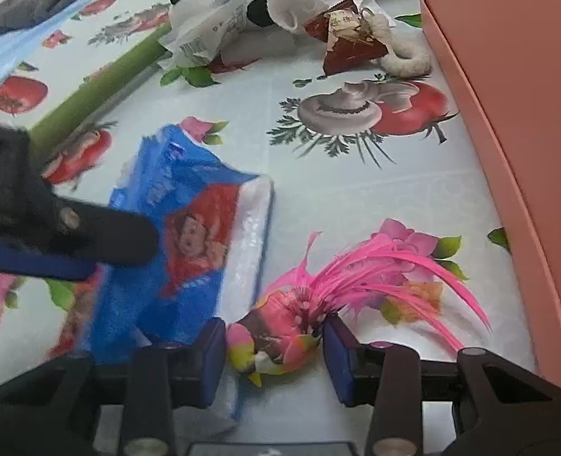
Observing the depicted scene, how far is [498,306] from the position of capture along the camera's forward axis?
0.551 feet

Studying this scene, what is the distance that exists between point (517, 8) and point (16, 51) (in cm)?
68.5

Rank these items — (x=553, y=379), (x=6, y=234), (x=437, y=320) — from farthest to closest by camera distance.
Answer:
1. (x=437, y=320)
2. (x=553, y=379)
3. (x=6, y=234)

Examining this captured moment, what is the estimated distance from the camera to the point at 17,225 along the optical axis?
85 mm

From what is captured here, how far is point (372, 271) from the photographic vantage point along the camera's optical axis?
0.180 m

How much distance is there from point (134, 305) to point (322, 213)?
0.113 metres

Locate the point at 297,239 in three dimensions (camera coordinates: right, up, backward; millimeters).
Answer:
(8, -6, -217)

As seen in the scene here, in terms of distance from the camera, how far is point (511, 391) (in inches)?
2.85

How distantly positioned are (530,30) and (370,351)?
0.131m

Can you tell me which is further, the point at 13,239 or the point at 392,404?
the point at 13,239

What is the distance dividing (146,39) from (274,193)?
0.246 metres

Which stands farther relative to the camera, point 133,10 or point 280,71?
point 133,10

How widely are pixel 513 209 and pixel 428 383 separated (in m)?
0.122

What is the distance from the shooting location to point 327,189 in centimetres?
23.5

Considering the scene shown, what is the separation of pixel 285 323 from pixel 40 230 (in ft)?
0.272

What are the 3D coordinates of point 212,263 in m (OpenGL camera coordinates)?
(-0.031, -0.016, -0.190)

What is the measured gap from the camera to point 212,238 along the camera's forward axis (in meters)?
0.194

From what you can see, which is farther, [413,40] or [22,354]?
[413,40]

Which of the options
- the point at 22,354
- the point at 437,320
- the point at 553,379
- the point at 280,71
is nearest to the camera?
the point at 553,379

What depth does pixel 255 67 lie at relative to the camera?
337mm

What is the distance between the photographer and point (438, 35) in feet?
0.894

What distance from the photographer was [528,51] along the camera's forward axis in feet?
0.442

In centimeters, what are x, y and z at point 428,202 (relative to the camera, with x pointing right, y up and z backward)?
(7.8, 1.3, -21.3)
